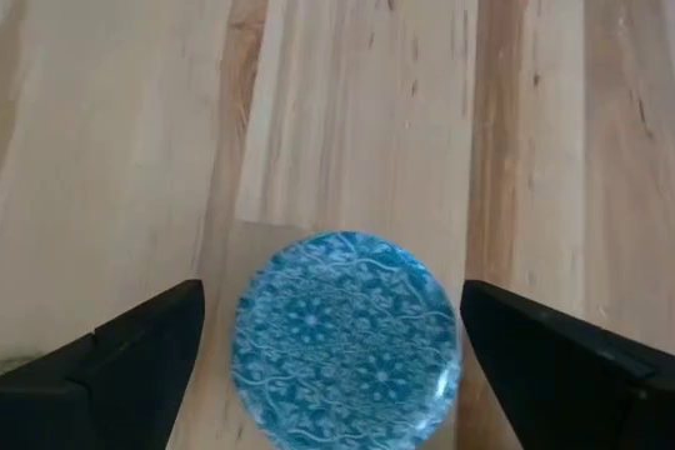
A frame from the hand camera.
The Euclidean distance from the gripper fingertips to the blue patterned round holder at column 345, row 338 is 0.5 in.
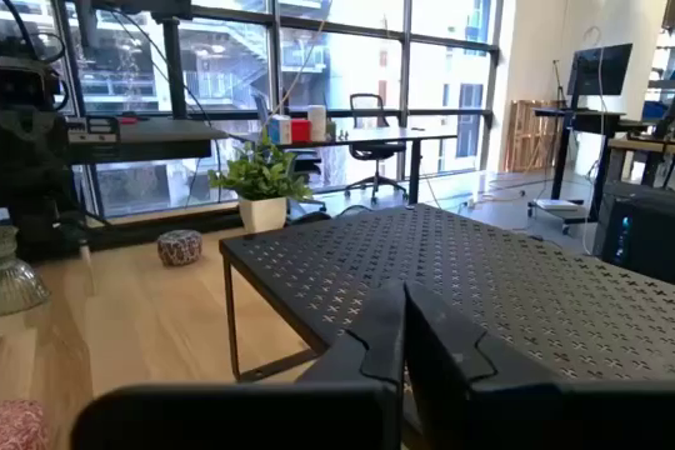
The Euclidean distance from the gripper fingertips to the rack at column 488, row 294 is 6.1 in.
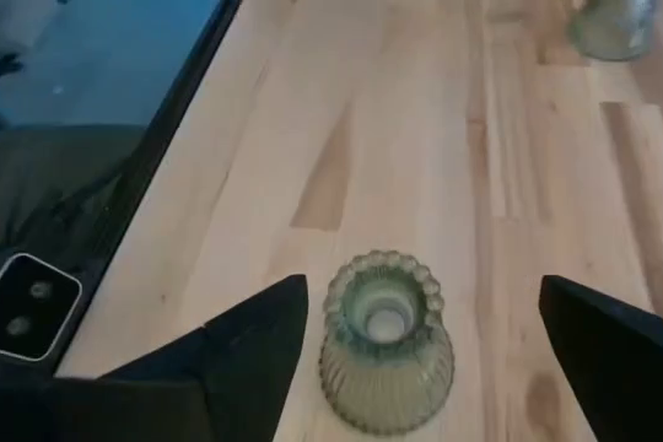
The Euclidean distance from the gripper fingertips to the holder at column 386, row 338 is 1.1 in.
